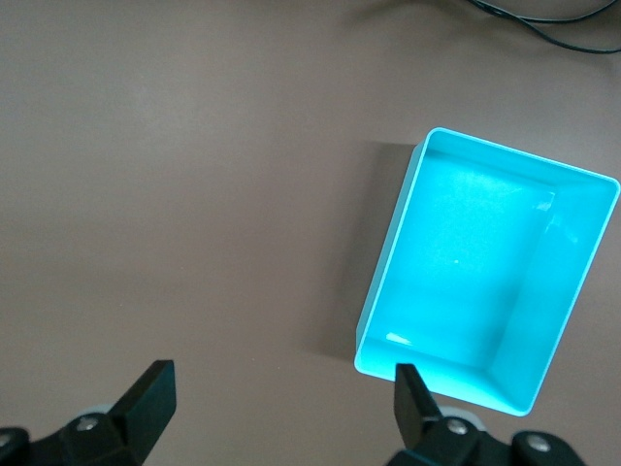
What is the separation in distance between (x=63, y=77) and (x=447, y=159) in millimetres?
570

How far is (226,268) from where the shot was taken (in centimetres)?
57.5

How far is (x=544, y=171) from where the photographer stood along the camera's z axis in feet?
1.57

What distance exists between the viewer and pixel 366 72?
0.53 meters

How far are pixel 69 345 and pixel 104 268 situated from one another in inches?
5.71

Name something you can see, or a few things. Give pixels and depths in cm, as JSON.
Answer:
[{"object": "bin", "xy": [383, 263], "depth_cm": 49.8}]

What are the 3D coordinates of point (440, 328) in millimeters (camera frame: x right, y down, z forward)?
(196, 145, 578)

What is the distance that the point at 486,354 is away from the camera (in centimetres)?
58.1

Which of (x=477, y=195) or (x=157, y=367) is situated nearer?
(x=157, y=367)

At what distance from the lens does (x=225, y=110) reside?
541mm

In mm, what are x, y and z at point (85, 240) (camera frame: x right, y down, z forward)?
(-350, 9, 575)

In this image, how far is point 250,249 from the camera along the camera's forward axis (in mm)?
569

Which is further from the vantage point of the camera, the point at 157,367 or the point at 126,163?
the point at 126,163

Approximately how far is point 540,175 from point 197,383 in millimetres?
597

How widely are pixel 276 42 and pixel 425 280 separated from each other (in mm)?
408

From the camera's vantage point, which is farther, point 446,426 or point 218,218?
point 218,218

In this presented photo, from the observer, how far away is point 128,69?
53.7 centimetres

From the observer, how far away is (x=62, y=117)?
1.803ft
